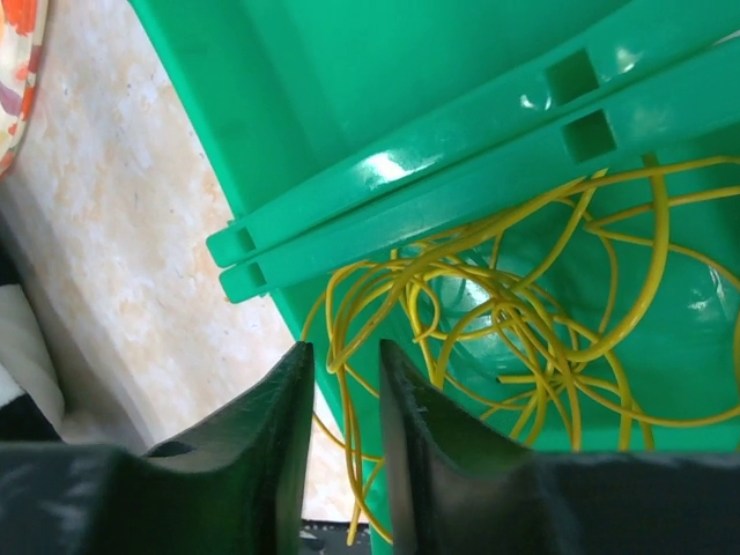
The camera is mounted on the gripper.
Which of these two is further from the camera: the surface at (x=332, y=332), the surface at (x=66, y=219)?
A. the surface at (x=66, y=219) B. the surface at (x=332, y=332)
A
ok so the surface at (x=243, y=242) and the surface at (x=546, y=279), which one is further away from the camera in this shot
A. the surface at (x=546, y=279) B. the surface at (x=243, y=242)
A
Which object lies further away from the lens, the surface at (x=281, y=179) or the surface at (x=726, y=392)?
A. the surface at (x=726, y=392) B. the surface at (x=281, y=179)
B
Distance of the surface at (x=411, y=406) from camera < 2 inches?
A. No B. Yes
A
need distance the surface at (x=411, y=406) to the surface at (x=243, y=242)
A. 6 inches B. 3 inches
B
